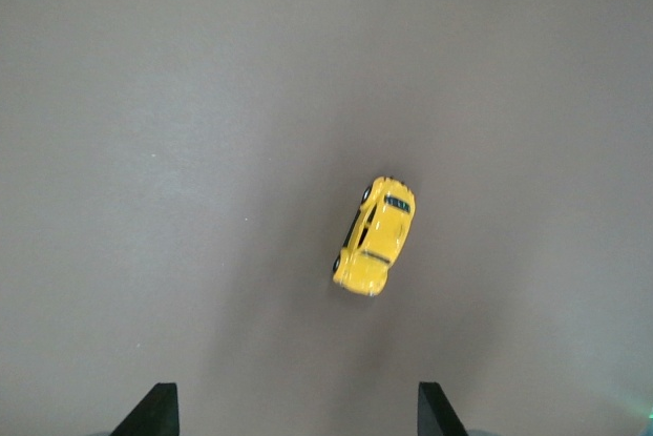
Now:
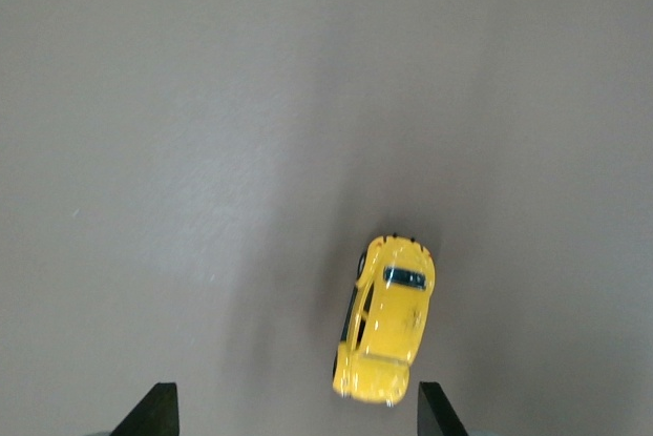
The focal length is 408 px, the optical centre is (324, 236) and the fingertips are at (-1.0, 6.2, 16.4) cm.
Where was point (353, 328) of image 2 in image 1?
[355, 236]
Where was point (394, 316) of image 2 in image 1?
[388, 225]
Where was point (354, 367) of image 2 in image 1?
[352, 263]
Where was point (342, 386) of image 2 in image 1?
[341, 278]
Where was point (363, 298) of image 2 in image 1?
[367, 215]
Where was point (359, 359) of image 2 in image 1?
[358, 256]
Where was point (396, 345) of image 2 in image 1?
[386, 246]
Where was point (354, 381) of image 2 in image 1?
[349, 276]
